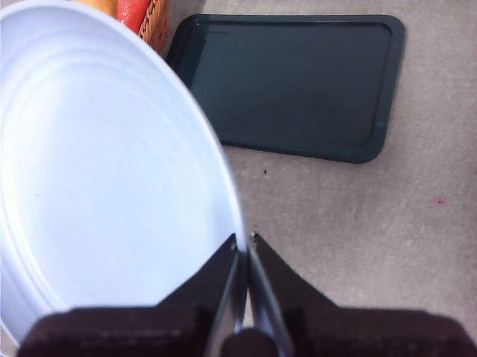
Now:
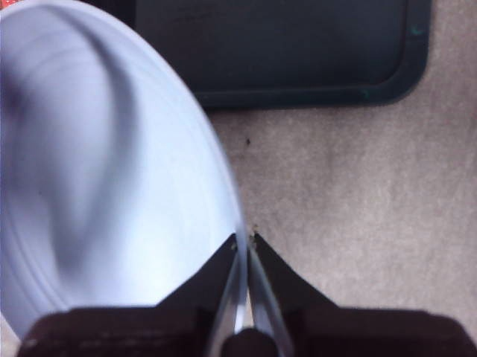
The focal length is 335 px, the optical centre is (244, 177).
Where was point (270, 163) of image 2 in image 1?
[278, 187]
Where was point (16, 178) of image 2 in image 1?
hidden
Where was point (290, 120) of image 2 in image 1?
[296, 162]
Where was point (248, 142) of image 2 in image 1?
[265, 172]
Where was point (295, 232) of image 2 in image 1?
[287, 236]
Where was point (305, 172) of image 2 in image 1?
[301, 197]
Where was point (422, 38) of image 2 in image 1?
[383, 128]
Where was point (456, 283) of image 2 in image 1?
[389, 280]
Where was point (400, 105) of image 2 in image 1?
[366, 164]
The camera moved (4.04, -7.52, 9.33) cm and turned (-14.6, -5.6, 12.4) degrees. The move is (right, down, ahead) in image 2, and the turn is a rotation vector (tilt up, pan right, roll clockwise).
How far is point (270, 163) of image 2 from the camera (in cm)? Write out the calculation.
In image 1: (278, 187)
Lens distortion: small
Corrected for the turn = (278, 187) rotated by (14.6, 5.6, -12.4) degrees = (305, 89)
Shift in y = 89 - 163 = -74 px
Pixels from centre = 89 - 177 = -88 px
Depth = (focal length × move down - pixels from centre × move ahead) / shift = (335 × (-7.52) - (-88) × 9.33) / (-74) = (-2519.2 - (-821.04)) / (-74) = -1698.16 / (-74) = 22.9 cm
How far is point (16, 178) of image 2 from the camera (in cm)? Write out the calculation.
In image 1: hidden, so can't triangulate
Estimated depth ≈ 18.9 cm
